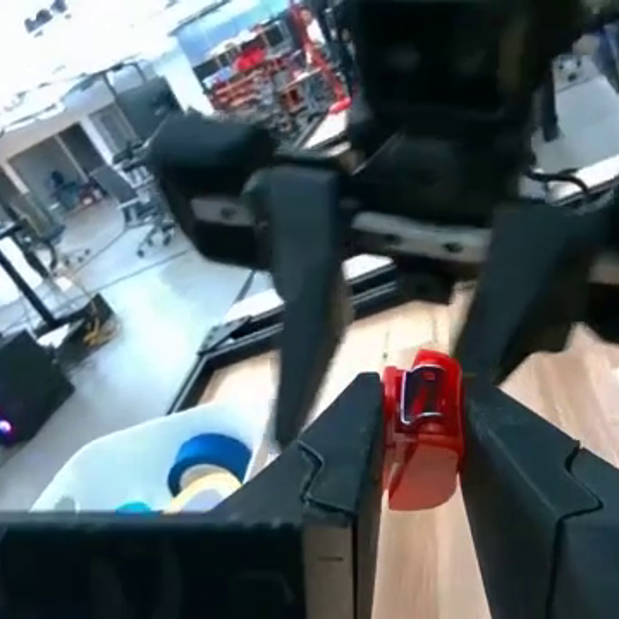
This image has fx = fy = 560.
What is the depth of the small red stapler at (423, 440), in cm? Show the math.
Real size ≈ 2.9 cm
Endpoints: (423, 349), (423, 509)
Size in pixels = 509 − 349 = 160 px
Depth = focal length × real size / size in pixels = 560 × 2.9 / 160 = 10.2 cm
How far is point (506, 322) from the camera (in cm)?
14.3
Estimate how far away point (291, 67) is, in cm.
474.5
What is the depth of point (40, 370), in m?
3.360
